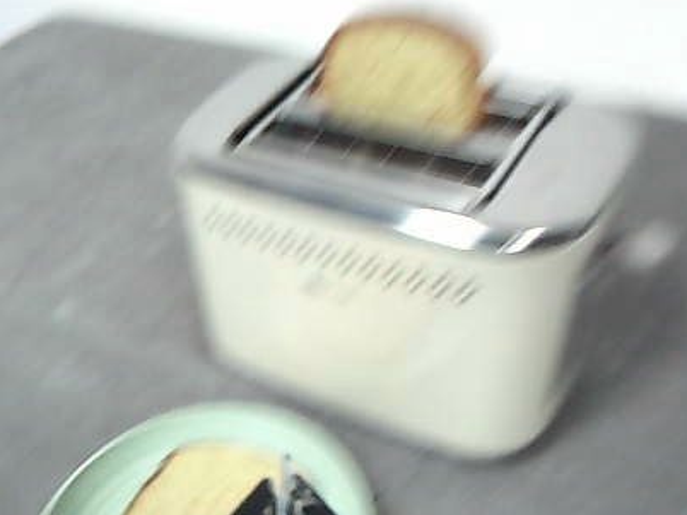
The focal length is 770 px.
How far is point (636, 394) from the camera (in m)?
0.519
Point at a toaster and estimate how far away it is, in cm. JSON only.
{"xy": [390, 278], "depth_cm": 40.7}
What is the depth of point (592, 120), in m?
0.429
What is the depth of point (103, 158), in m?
0.803
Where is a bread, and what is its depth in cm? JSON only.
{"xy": [195, 488], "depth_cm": 47.2}
